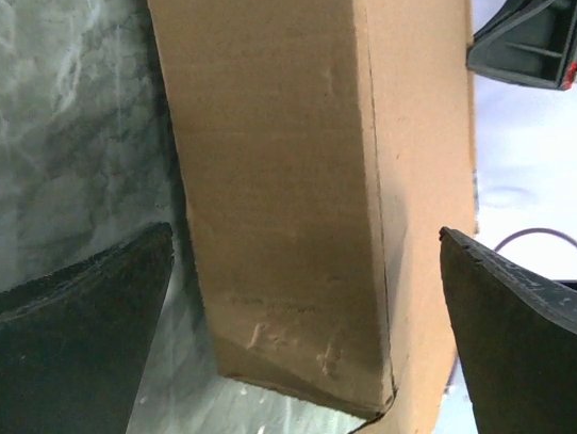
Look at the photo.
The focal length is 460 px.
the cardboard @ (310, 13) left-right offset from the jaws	Right: 0.1 inches
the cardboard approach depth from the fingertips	0.8 inches
